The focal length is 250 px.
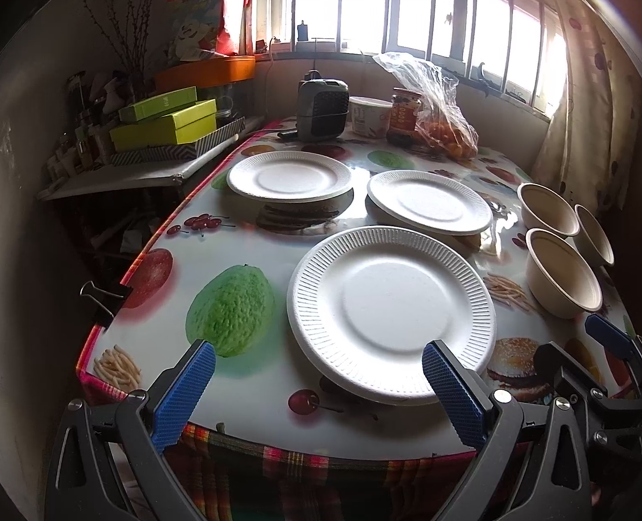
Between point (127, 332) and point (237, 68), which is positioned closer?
point (127, 332)

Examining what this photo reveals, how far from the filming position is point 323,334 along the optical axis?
16.9 centimetres

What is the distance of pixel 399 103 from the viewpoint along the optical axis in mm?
445

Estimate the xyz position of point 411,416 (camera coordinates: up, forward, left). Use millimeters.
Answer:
(-100, 133, -59)

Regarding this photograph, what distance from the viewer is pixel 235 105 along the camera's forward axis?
60.8 centimetres

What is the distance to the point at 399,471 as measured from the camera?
10.8cm

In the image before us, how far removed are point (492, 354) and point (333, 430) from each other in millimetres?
139

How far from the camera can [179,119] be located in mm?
397

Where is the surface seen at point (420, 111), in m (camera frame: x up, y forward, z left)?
(0.377, 0.522, -0.251)

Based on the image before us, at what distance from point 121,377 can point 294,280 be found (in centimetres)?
16.5

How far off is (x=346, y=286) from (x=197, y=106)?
0.513 metres

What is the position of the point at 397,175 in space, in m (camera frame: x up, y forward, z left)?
(0.130, 0.359, -0.116)

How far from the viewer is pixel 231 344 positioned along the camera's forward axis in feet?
0.554

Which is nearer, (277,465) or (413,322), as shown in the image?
(277,465)

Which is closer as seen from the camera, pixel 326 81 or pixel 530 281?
pixel 530 281

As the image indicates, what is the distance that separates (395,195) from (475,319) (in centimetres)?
19.9

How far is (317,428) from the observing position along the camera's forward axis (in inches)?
5.08

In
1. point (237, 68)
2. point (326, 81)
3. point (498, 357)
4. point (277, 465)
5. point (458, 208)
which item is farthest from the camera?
point (237, 68)

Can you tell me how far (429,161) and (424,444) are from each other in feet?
1.584

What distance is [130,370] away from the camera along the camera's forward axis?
140 mm

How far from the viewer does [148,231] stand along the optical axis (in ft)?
2.023

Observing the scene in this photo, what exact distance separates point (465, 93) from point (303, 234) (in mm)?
756

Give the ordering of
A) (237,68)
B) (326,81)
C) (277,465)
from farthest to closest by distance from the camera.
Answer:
(237,68)
(326,81)
(277,465)
